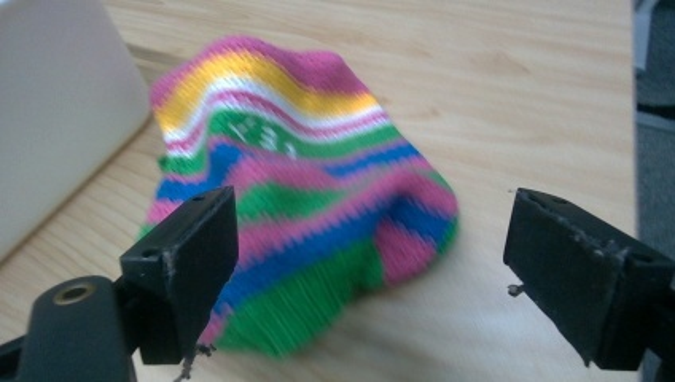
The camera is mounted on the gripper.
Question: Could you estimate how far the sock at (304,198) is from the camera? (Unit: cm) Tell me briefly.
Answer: It's roughly 14.0 cm from the lens.

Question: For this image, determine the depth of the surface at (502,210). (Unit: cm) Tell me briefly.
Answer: Close to 17.8 cm.

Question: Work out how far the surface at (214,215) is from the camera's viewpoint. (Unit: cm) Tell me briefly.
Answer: 8.1 cm, roughly.

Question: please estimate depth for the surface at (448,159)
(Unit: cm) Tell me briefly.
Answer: It's 19.9 cm away.

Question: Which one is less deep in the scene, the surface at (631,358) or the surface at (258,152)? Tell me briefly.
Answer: The surface at (631,358) is closest.

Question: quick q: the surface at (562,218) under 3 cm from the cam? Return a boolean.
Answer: false

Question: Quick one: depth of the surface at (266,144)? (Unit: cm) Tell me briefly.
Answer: The depth is 15.2 cm.

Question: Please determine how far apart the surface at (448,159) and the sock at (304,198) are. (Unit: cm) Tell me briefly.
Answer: Just about 9.9 cm.

